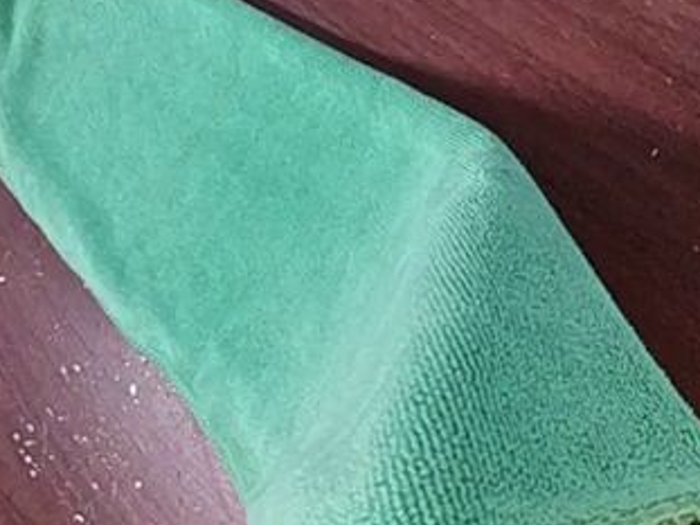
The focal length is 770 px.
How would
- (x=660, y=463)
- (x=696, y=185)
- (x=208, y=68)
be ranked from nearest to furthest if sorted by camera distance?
(x=660, y=463) → (x=696, y=185) → (x=208, y=68)

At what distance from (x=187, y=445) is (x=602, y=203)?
0.660 feet

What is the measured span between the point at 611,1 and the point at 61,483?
13.29 inches

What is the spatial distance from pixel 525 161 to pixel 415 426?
0.612ft

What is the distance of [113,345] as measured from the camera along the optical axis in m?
0.35

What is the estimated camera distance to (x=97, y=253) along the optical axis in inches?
13.90

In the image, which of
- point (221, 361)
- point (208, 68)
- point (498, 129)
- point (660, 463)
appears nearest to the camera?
point (660, 463)

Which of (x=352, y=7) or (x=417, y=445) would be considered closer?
(x=417, y=445)

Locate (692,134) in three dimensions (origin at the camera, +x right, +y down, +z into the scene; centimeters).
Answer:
(12.2, -4.5, 25.1)

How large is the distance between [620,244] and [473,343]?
154 mm

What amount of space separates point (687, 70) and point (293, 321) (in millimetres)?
178

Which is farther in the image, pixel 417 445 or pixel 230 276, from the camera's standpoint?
pixel 230 276

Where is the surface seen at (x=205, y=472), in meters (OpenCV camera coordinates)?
(-0.063, 0.091, 0.320)

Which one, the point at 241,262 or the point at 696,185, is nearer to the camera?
the point at 696,185

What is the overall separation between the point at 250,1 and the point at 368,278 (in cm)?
15.6

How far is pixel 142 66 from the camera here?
1.188ft

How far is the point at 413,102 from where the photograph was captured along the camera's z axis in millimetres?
288

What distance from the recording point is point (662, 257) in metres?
0.25

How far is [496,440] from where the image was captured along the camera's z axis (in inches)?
4.23

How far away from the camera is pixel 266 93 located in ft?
1.06

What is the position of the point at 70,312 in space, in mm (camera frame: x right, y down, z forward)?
(-142, 26, 372)

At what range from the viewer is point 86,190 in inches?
14.43

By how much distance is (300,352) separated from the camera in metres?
0.30
